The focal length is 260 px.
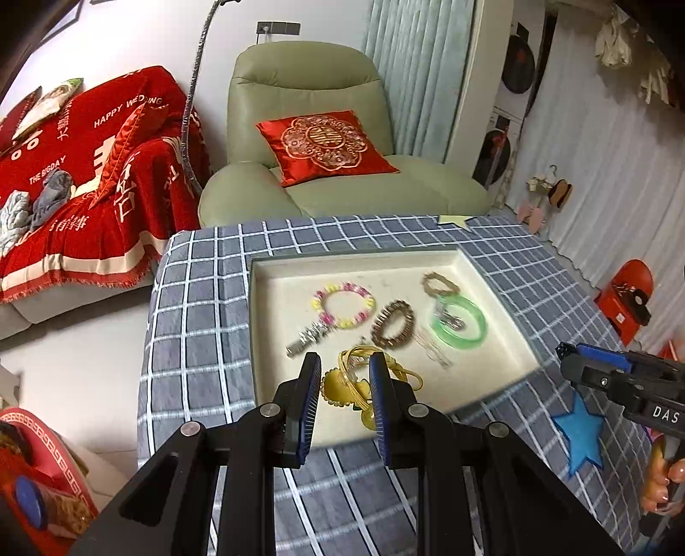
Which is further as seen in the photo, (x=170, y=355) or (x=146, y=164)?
(x=146, y=164)

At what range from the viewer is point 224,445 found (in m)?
0.066

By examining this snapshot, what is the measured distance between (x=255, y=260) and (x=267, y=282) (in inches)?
1.25

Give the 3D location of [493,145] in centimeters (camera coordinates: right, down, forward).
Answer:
(98.7, -98.1, 135.3)

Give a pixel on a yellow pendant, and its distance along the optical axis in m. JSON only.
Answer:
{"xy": [343, 387], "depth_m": 0.120}

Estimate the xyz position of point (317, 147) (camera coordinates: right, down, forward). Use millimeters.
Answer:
(-92, -486, 788)

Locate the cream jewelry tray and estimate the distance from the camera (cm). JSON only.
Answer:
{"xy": [274, 342], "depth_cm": 24.9}

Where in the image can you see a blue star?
(578, 432)

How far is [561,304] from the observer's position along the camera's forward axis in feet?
1.169

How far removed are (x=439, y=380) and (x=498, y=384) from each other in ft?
0.253

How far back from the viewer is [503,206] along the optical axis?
2.129 meters

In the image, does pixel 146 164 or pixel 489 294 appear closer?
pixel 489 294

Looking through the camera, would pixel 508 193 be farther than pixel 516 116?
Yes

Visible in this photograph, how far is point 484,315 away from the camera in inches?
12.35

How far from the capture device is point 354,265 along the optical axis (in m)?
0.331

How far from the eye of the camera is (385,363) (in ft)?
0.357

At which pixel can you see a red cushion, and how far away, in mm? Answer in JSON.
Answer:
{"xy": [326, 146], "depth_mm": 799}

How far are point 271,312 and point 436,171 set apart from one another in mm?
908

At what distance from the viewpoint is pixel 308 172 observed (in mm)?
764

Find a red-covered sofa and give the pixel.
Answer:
(86, 171)

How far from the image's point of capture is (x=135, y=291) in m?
0.912

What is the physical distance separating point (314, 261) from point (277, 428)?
251mm
